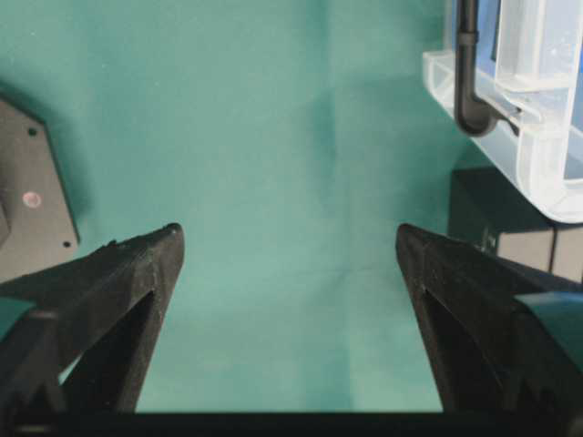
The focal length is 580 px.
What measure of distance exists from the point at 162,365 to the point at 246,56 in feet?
0.838

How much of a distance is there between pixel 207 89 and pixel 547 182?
0.692 ft

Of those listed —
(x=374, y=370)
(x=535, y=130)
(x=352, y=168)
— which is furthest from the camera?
(x=374, y=370)

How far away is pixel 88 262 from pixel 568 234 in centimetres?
29.0

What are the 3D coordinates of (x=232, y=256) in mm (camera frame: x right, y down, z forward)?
(-36, 31, 420)

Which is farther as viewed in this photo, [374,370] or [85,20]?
[374,370]

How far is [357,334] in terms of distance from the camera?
46.4 cm

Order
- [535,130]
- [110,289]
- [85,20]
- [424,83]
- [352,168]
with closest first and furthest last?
[110,289] < [535,130] < [85,20] < [424,83] < [352,168]

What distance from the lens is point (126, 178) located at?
0.385 m

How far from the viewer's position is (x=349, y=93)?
36.9cm

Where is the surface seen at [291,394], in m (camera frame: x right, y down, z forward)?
(0.008, 0.153, 0.490)

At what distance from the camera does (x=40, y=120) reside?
0.349 metres

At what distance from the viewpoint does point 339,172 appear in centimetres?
39.5

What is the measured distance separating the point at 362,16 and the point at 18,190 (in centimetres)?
23.9

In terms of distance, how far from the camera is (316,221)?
0.412 meters

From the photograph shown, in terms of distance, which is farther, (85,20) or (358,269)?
(358,269)

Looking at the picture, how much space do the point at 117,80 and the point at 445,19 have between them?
0.204m

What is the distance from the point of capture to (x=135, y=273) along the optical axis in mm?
135

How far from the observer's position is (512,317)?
0.333 ft

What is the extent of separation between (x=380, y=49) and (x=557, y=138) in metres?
0.161

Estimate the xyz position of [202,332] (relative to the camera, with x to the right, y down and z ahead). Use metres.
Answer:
(-0.062, 0.092, 0.452)

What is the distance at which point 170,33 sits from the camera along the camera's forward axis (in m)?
0.343

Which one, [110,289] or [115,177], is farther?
[115,177]
